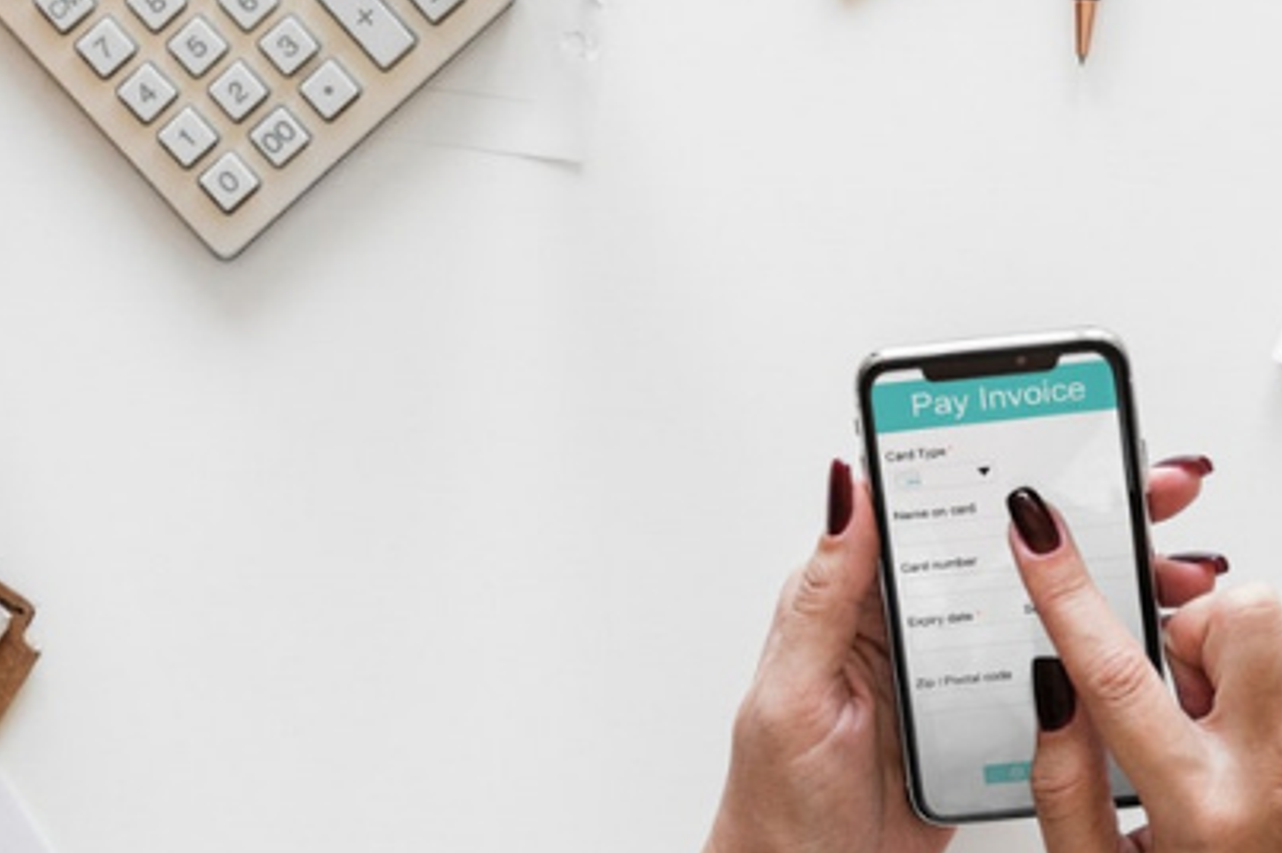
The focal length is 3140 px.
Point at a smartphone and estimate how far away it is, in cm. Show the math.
Location: (968, 558)
Edges: (962, 819), (1025, 335)
Span in the image = √((1025 − 962)² + (819 − 335)²) = 488 px
Physical span ≈ 12.8 cm
Distance = focal length × physical span ÷ span in the image = 3140 × 12.8 ÷ 488 = 82.4 cm
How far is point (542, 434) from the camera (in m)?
0.889
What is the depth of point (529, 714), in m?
0.890
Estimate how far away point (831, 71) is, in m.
0.886
